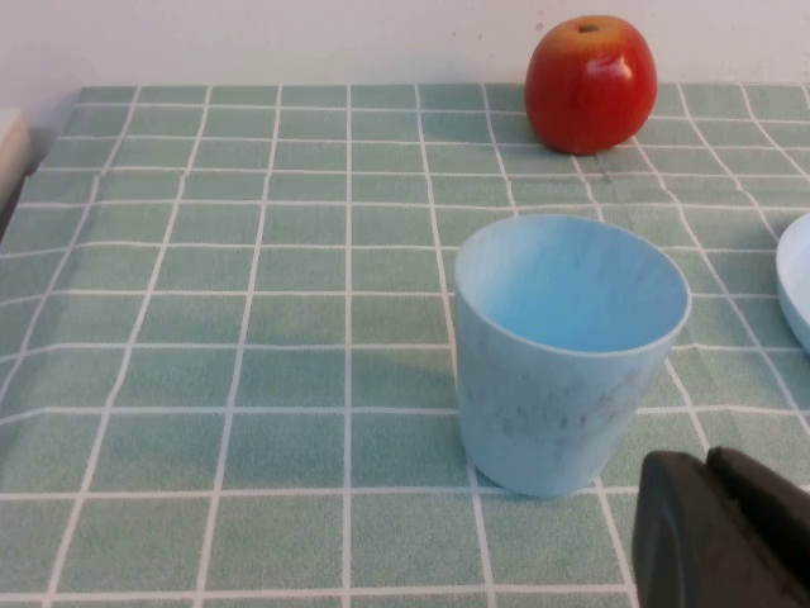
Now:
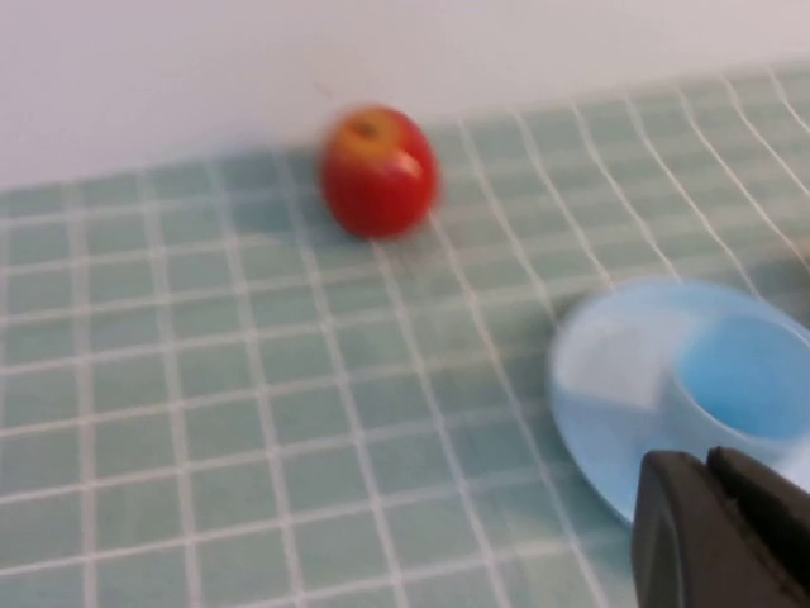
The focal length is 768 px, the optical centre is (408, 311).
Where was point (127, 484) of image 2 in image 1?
[295, 293]
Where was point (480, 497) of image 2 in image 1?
[682, 361]
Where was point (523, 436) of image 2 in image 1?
[736, 319]
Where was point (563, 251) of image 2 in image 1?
[786, 182]
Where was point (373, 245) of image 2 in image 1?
[572, 157]
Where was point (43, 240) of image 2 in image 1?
[251, 122]
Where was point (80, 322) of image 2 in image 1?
[273, 178]
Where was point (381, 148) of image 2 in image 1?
[597, 41]
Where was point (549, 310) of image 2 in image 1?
[766, 224]
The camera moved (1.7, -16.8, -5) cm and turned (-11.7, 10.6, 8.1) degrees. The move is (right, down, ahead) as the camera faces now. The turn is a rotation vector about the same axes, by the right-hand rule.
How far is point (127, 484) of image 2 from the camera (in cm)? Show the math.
Match in image 1: (295, 293)
Lens distortion: small
With the camera's turn undone = (295, 293) rotated by (11.7, -10.6, -8.1) degrees = (126, 157)
Disparity in y = 157 - 484 = -327 px
Pixels from centre = 157 - 311 = -154 px
Depth = (focal length * move down - pixels from centre * move ahead) / disparity = (768 * (-16.8) - (-154) * (-5)) / (-327) = (-12902.4 - 770) / (-327) = -13672.4 / (-327) = 41.8 cm
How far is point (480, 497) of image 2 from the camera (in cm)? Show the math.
Match in image 1: (682, 361)
Lens distortion: small
With the camera's turn undone = (682, 361) rotated by (11.7, -10.6, -8.1) degrees = (526, 177)
Disparity in y = 177 - 497 = -320 px
Pixels from centre = 177 - 311 = -134 px
Depth = (focal length * move down - pixels from centre * move ahead) / disparity = (768 * (-16.8) - (-134) * (-5)) / (-320) = (-12902.4 - 670) / (-320) = -13572.4 / (-320) = 42.4 cm
